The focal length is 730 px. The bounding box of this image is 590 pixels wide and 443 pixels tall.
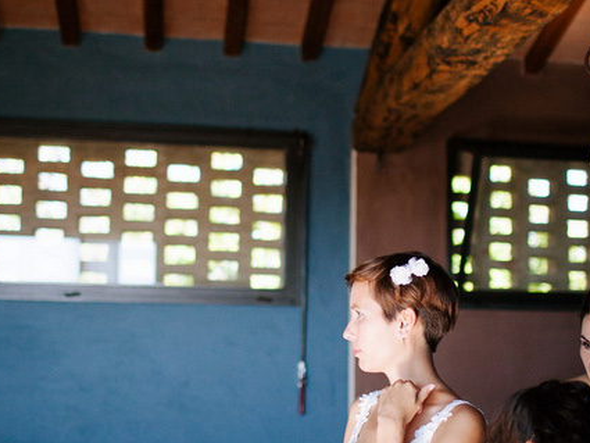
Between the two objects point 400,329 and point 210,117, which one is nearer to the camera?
point 400,329

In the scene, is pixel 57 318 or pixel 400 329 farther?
pixel 57 318

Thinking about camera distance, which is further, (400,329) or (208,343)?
(208,343)

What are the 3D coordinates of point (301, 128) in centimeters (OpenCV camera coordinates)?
(4, -54, 430)

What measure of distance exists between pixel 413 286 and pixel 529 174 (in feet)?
8.28

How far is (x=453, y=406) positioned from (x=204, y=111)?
2.77 m

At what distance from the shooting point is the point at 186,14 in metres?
4.15

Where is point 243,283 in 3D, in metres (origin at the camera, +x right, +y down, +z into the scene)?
(-0.29, 0.35, 4.14)

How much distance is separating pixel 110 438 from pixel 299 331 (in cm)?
118

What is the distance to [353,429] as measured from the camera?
2.19 meters

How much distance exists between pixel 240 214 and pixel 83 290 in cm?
96

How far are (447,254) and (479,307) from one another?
35 cm

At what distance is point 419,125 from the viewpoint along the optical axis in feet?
11.8

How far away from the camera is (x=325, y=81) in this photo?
435cm

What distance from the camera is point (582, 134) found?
439 cm

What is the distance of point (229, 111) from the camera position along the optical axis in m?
4.28

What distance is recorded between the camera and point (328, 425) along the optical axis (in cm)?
409

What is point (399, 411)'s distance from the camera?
5.94 ft

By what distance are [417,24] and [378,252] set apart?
1470mm

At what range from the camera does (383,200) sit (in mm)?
4210

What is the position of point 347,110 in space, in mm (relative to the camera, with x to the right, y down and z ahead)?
(310, -650, 4326)
